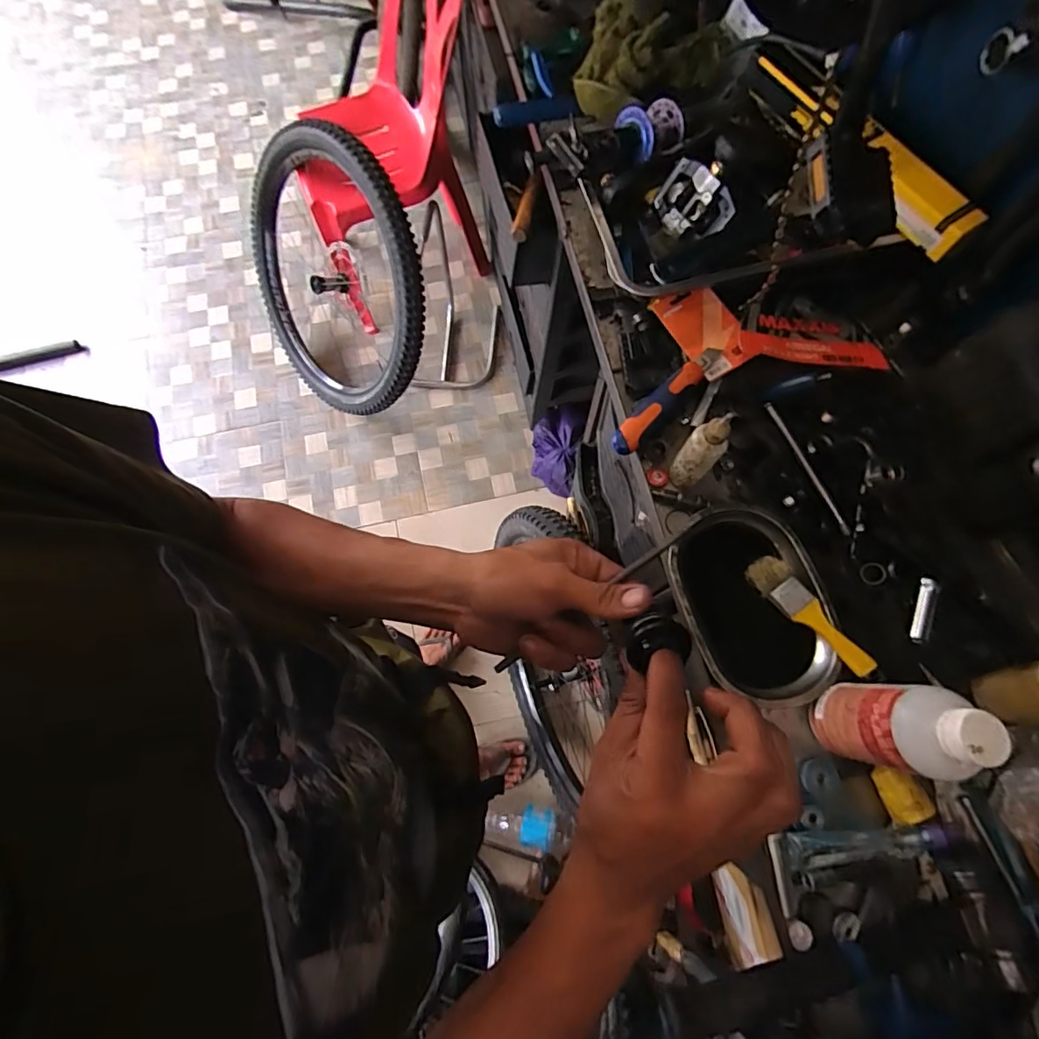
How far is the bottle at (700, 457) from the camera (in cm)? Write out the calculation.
Edges: (732, 414), (674, 487)
True size across the view ≈ 10.3 cm
Size in pixels = √((732 - 674)² + (487 - 414)²) = 93 px
Focal length ≈ 520 px
Depth = focal length · true size / size in pixels = 520 · 10.3 / 93 = 57.6 cm
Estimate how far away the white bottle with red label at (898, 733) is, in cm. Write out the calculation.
Edges: (814, 703), (1012, 753)
True size across the view ≈ 18.2 cm
Size in pixels = √((1012 - 814)² + (753 - 703)²) = 204 px
Depth = focal length · true size / size in pixels = 520 · 18.2 / 204 = 46.4 cm
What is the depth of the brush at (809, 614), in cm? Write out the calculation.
Edges: (755, 560), (877, 667)
True size across the view ≈ 17.6 cm
Size in pixels = √((877 - 755)² + (667 - 560)²) = 162 px
Depth = focal length · true size / size in pixels = 520 · 17.6 / 162 = 56.5 cm
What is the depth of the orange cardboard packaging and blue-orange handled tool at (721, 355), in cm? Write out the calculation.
Edges: (613, 440), (883, 353)
True size across the view ≈ 35.3 cm
Size in pixels = √((883 - 613)² + (440 - 353)²) = 284 px
Depth = focal length · true size / size in pixels = 520 · 35.3 / 284 = 64.6 cm
